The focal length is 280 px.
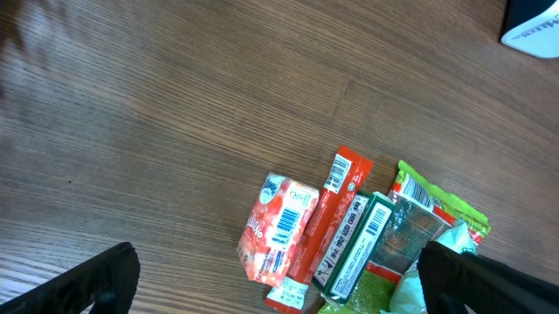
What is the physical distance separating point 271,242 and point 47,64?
0.20 m

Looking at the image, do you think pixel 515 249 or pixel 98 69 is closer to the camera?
pixel 98 69

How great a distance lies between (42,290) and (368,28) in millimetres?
281

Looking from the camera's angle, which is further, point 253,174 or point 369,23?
point 369,23

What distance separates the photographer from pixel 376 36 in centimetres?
26.3

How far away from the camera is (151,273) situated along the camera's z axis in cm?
22.1

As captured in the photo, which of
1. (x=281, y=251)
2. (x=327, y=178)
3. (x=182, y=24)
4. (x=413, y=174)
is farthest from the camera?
(x=413, y=174)

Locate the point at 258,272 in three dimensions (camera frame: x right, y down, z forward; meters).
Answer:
(-0.014, 0.076, 0.187)

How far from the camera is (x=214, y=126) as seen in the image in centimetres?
22.7

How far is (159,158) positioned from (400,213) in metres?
0.21

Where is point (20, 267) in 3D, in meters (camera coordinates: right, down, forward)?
(-0.182, 0.077, 0.197)

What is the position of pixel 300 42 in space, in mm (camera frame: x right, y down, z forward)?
(18, -99, 243)

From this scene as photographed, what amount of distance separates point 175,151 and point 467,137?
0.29m

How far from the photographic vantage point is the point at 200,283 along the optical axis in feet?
0.76

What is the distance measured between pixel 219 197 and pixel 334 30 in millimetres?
176

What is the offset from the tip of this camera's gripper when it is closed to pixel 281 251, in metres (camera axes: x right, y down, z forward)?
(0.002, 0.030, 0.097)

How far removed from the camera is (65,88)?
19.8 cm

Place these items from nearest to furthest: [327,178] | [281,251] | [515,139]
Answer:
[281,251] → [327,178] → [515,139]

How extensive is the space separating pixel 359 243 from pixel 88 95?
23.4cm

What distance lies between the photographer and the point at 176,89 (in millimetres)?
218

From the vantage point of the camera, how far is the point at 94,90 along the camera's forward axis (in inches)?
7.99

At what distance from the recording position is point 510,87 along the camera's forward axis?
31.1 cm

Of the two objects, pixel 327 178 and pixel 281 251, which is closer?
pixel 281 251

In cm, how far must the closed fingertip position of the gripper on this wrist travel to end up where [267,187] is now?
12.4

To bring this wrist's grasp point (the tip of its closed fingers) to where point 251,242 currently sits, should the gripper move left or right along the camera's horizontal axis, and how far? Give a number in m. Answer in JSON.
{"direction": "left", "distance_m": 0.020}

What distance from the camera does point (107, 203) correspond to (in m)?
0.21

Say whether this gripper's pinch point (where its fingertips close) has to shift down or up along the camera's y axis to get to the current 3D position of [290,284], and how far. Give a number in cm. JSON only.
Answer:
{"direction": "down", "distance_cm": 7.6}
